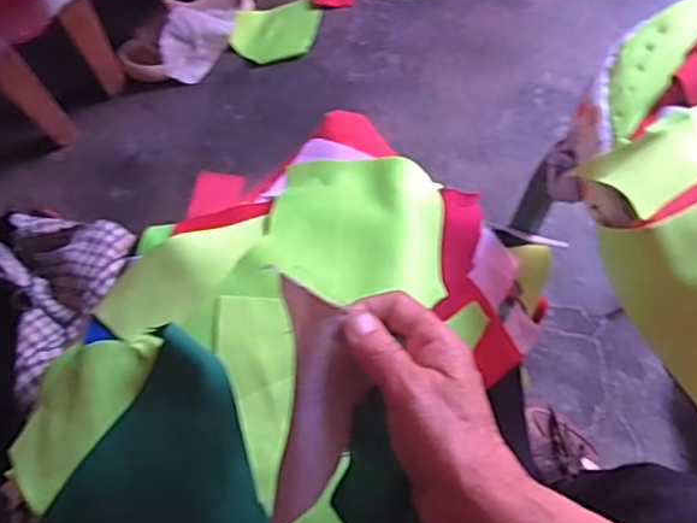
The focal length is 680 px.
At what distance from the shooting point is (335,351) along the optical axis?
13.67 inches

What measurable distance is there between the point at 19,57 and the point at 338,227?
1.838 ft

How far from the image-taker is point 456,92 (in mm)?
957

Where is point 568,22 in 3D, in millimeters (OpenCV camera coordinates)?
(332, -359, 983)

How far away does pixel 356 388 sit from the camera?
0.35 m

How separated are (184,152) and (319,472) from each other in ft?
2.21

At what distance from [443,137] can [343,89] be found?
0.536ft

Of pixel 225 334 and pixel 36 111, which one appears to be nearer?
pixel 225 334

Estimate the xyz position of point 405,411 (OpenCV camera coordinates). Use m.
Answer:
(0.026, 0.067, 0.312)

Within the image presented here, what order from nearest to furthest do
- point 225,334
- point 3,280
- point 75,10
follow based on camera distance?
point 225,334, point 3,280, point 75,10

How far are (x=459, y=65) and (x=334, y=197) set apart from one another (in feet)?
1.76

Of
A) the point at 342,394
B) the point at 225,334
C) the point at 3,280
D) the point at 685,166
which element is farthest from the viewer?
the point at 3,280

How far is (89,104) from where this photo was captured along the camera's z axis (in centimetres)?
94.6

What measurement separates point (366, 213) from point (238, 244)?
0.10m

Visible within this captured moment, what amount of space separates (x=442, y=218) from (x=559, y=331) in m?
0.36

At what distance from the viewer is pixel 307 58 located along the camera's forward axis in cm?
99.2

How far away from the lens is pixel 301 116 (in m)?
0.96

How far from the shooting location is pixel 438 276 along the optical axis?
498 mm

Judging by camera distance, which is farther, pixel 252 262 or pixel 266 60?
pixel 266 60

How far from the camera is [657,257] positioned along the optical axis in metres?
0.39

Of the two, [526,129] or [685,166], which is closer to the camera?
[685,166]

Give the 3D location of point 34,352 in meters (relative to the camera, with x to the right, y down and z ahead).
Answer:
(-0.321, 0.092, 0.727)

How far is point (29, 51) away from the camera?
84.6cm
